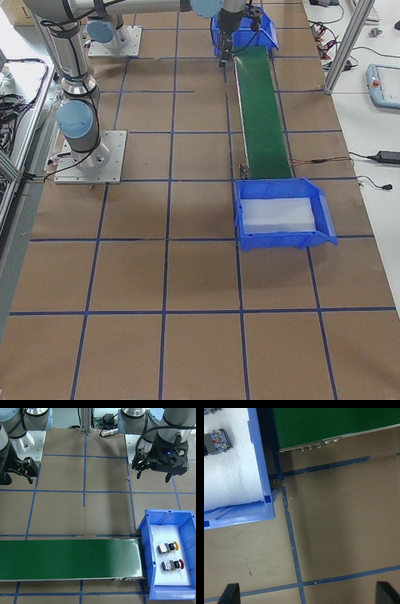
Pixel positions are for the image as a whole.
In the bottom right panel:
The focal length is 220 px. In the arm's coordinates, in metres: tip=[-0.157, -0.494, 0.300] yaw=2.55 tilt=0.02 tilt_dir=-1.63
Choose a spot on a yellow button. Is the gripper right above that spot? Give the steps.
Yellow button: at (209, 443)
Where the gripper would land: (297, 521)
Gap right in the picture ≈ -0.153 m
Gap up in the picture ≈ 0.151 m
Picture right, in the arm's axes = (cos(yaw), sin(yaw)) = (cos(2.55), sin(2.55)) = (-0.830, 0.558)
Picture up, in the arm's axes = (-sin(yaw), cos(yaw)) = (-0.558, -0.830)
Move = gap right * picture right + gap up * picture up = -0.153 * (-0.830, 0.558) + 0.151 * (-0.558, -0.830) = (0.043, -0.211) m
Target = tip + move = (-0.157, -0.494) + (0.043, -0.211) = (-0.114, -0.705) m
Length of the move = sqrt(0.043^2 + (-0.211)^2) = 0.215 m
Lined up (within 0.02 m)? 0.215 >= 0.02, so no
